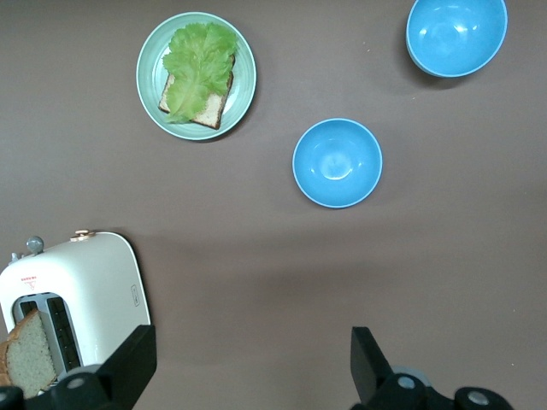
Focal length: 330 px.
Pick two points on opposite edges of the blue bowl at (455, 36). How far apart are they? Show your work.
True size ≈ 13.1 cm
Opposite edges: (406, 38), (503, 38)
Size in pixels = 503 - 406 = 97 px
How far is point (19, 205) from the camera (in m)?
0.614
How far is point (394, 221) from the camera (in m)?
0.552
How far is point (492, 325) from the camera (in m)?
0.558
